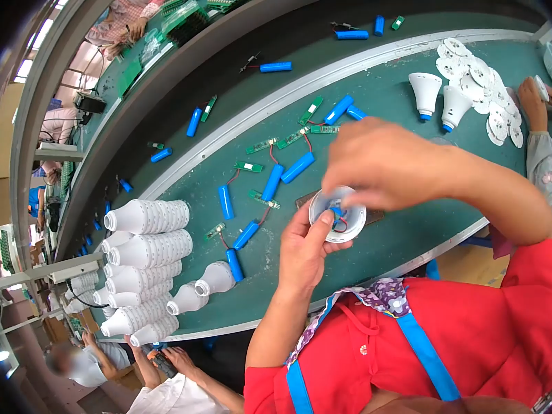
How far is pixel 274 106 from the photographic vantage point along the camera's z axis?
380mm

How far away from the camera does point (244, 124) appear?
40.0cm

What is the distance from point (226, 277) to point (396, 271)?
1.063ft

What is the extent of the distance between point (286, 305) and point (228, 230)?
0.222 meters

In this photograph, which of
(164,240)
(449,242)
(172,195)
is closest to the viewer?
(449,242)

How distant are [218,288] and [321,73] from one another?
18.15 inches

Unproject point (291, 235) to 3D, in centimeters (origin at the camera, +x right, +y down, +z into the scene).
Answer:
(1.9, 3.4, 25.1)

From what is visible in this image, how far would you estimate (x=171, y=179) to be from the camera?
18.25 inches

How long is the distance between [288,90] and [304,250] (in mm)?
312

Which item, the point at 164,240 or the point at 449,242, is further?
the point at 164,240

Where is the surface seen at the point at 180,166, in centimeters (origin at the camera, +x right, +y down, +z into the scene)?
(-22.3, -9.4, 45.4)

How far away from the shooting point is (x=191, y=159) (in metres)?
0.444

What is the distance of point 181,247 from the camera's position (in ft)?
1.375

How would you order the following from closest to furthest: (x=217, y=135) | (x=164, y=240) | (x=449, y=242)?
(x=449, y=242) → (x=164, y=240) → (x=217, y=135)

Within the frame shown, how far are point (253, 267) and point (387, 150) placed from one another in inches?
13.42

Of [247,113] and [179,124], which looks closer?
[247,113]

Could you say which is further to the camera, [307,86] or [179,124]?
[179,124]

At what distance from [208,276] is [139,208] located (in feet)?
0.590

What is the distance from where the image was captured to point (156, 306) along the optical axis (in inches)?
16.69

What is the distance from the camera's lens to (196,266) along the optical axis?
1.481 feet

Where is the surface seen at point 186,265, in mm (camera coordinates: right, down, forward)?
(-217, 137, 465)

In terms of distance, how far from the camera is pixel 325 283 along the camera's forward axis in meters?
0.371

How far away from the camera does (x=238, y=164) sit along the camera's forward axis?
0.399m
